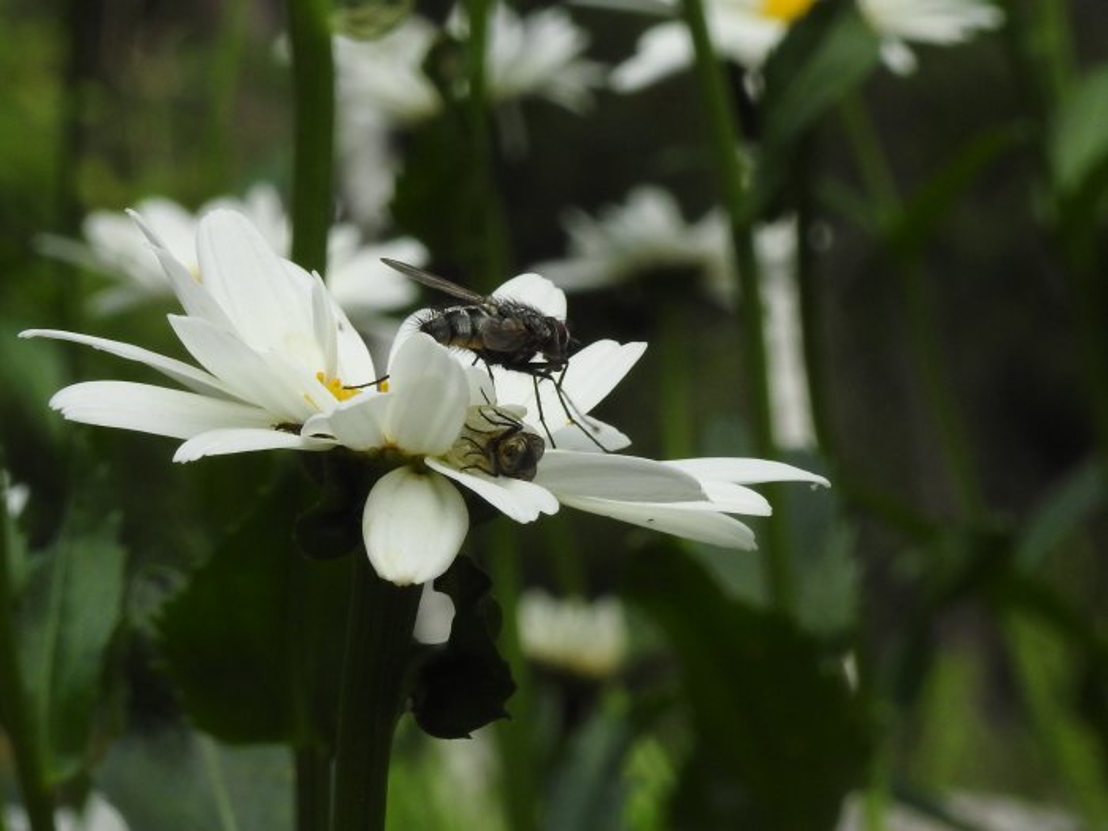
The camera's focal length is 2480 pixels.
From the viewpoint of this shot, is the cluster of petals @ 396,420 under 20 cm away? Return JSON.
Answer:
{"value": true}
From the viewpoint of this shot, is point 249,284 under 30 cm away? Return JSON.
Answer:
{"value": true}
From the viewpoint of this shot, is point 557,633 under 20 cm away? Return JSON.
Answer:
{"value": false}
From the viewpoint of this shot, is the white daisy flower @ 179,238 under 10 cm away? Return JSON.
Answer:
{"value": false}
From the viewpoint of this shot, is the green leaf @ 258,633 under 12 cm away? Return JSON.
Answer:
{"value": false}
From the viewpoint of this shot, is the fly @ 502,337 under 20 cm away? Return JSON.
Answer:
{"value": true}
